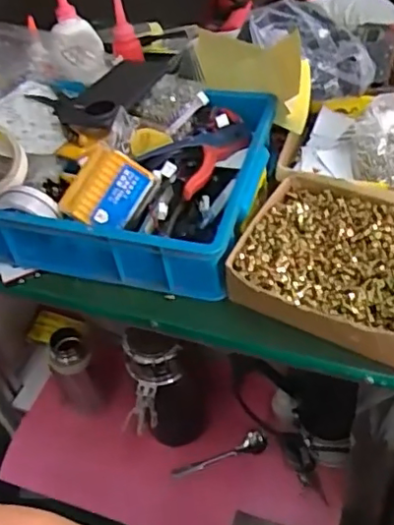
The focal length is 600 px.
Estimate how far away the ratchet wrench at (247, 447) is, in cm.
94.3
